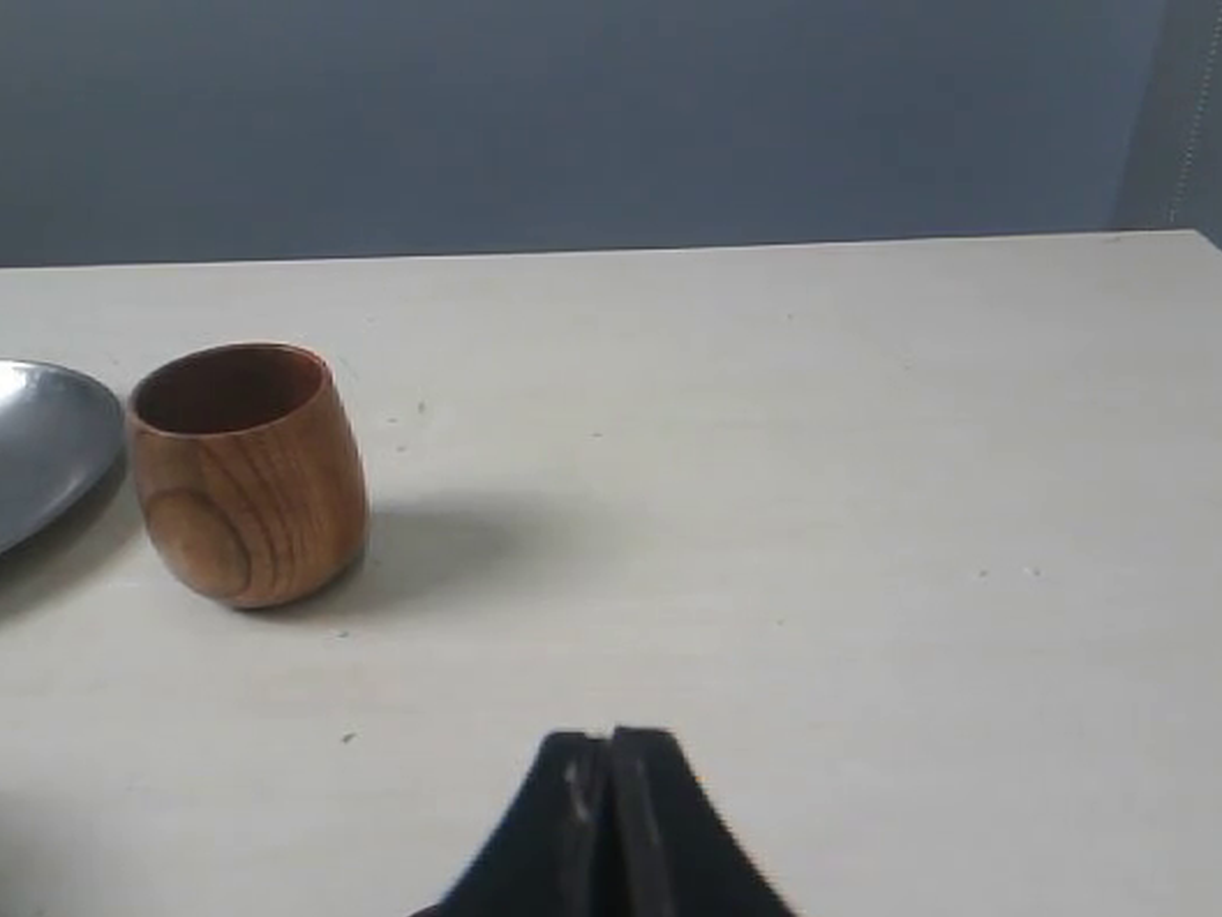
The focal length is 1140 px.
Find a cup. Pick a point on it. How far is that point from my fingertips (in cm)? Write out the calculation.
Where the fingertips would meet: pixel (613, 810), depth: about 12.0 cm
Cup: pixel (243, 456), depth: about 35.9 cm
Forward = object depth - fingertip depth = 35.9 - 12.0 = 23.9 cm
Right of the fingertips: about -11.7 cm
Down from the fingertips: about -4.8 cm
Straight-line distance = sqrt(forward^2 + right^2 + down^2) = sqrt(23.9^2 + (-11.7)^2 + (-4.8)^2) = 27.0 cm
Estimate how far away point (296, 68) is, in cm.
82.8
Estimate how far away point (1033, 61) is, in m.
0.880
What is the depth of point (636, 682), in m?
0.371
